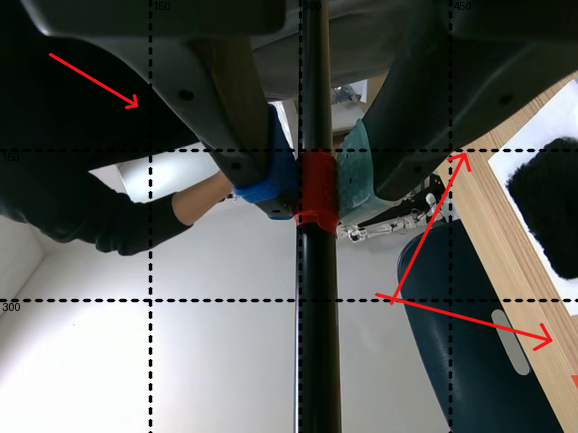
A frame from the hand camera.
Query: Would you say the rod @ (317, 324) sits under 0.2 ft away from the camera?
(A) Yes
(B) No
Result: (B) No
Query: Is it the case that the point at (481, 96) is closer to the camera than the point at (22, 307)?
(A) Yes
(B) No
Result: (A) Yes
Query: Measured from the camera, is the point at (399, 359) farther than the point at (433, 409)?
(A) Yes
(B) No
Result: (A) Yes
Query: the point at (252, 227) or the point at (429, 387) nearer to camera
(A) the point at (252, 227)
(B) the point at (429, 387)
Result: (B) the point at (429, 387)
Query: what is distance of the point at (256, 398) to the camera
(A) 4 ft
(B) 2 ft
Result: (A) 4 ft
